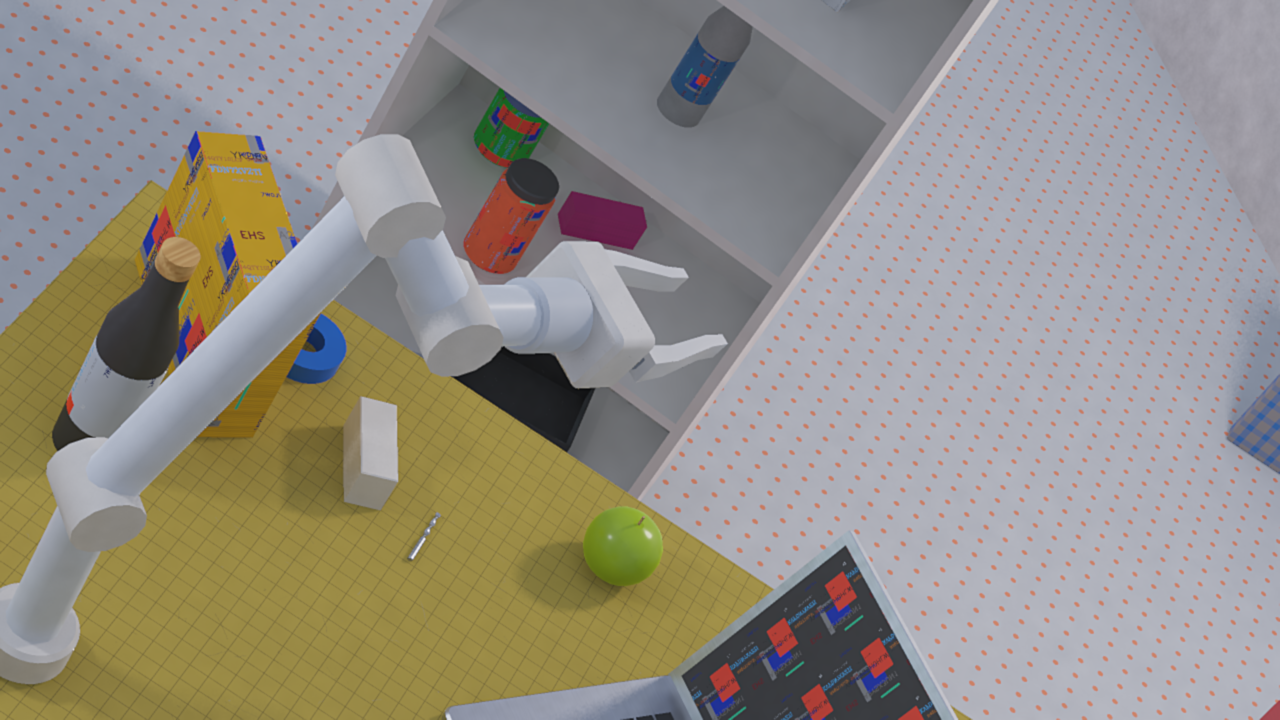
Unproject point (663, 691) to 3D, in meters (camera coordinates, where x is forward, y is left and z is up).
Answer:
(2.328, -0.020, -0.276)

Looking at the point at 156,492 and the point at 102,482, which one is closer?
the point at 102,482

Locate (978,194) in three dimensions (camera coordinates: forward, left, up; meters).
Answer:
(4.683, -0.567, 0.277)

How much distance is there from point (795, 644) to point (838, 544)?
3.50 inches

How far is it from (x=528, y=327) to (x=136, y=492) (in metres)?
0.30

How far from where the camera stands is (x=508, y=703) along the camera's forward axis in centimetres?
224.4

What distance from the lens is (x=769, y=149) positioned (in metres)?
3.50

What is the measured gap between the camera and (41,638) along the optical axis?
80.66 inches

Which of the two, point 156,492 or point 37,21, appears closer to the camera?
point 156,492

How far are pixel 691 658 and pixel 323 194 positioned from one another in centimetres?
177.0

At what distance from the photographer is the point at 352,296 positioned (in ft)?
12.57

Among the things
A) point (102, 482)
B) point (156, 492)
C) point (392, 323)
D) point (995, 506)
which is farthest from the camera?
point (995, 506)

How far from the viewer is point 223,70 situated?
13.266ft

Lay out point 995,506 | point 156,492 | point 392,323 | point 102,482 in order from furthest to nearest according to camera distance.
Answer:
point 995,506 > point 392,323 > point 156,492 > point 102,482

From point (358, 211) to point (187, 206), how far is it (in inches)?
21.16

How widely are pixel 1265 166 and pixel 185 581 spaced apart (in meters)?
3.19

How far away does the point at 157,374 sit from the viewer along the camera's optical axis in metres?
2.16

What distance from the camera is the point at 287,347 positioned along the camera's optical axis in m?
2.24

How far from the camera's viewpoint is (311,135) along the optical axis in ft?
13.24

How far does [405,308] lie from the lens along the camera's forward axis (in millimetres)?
1877

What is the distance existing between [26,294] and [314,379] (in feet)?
4.27

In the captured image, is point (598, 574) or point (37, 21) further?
point (37, 21)

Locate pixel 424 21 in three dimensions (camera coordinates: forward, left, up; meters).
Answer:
(3.363, 0.259, 0.407)
